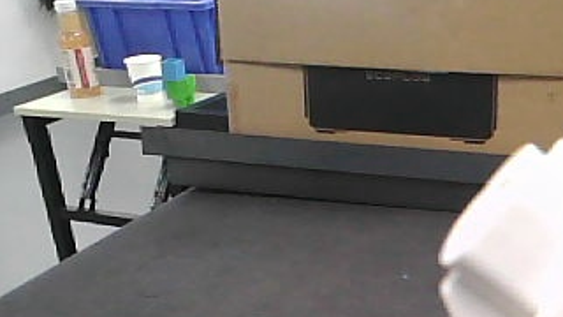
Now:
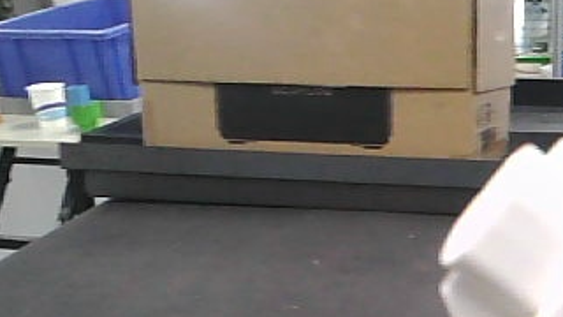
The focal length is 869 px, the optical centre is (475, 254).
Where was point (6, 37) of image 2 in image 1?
[105, 7]
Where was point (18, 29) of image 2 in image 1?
out of view
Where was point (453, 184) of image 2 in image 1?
out of view
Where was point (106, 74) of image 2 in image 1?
[203, 47]
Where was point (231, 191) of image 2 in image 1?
[318, 184]
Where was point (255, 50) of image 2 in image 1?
[348, 29]
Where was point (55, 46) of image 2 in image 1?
[153, 17]
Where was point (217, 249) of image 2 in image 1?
[299, 252]
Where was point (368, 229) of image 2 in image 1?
hidden
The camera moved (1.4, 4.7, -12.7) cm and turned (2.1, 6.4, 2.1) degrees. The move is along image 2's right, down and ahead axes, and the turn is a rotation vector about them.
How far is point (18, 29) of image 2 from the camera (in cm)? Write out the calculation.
In image 1: out of view, so can't triangulate
Depth ≈ 180.4 cm
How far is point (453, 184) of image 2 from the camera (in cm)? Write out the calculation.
In image 1: out of view, so can't triangulate
Depth ≈ 107.5 cm
